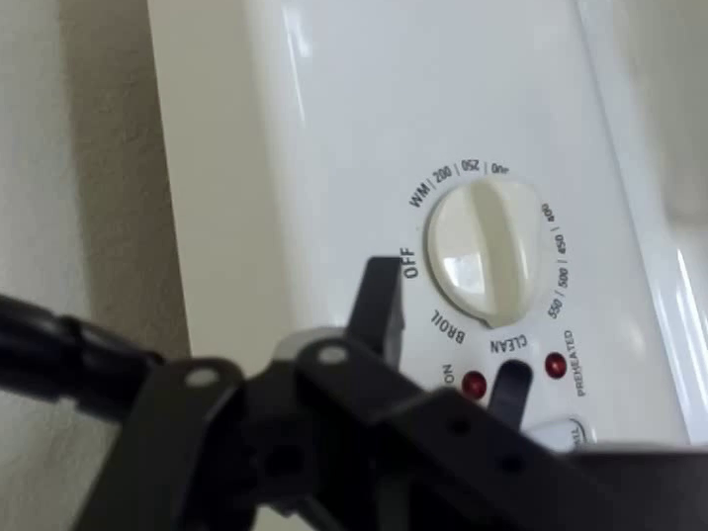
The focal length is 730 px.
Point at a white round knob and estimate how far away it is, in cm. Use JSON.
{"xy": [487, 221], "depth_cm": 25.9}
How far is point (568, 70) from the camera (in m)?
0.31
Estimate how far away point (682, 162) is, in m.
0.43
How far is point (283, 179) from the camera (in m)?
0.23
